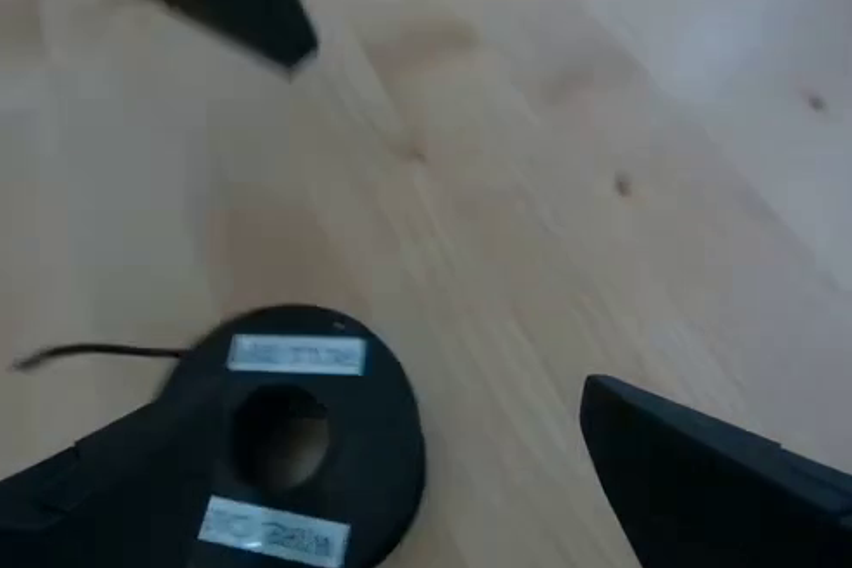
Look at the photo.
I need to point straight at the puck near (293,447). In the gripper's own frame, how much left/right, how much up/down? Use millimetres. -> 26 mm to the left, 36 mm down
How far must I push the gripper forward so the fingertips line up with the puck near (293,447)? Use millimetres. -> Around 34 mm
